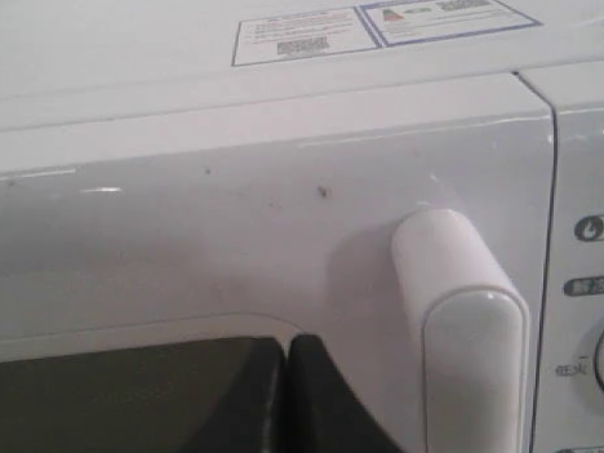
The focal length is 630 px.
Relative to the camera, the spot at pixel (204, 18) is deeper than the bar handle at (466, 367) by 6 in.
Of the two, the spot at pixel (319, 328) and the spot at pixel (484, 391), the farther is the spot at pixel (319, 328).
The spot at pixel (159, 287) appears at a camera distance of 6 in.
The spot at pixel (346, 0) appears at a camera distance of 10 in.
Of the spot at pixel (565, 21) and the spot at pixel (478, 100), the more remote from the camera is the spot at pixel (565, 21).
